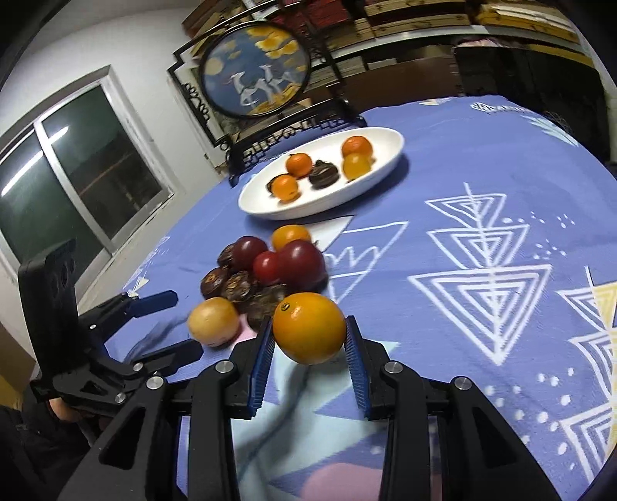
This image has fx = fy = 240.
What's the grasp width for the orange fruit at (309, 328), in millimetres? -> My estimate is 35mm.
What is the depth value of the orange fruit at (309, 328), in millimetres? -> About 102mm.
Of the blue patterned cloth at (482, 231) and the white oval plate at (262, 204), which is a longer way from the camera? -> It would be the white oval plate.
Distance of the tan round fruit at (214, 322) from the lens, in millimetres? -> Somewhere near 166mm.
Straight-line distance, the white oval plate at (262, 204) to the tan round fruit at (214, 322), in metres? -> Close to 0.228m.
